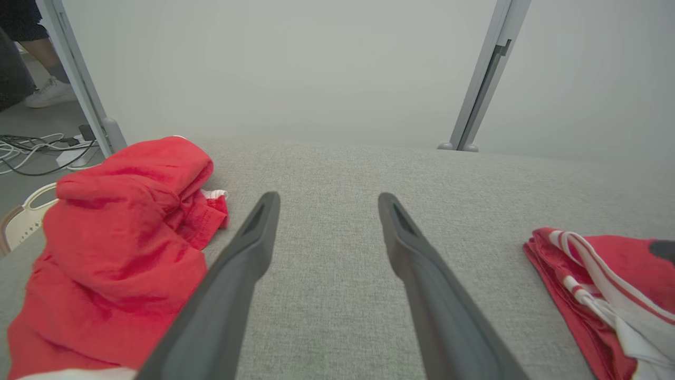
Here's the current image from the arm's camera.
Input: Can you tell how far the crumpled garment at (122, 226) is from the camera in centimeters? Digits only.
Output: 16.3
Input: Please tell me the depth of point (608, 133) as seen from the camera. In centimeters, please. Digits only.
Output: 65.2
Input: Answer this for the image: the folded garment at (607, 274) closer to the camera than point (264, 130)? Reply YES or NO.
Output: YES
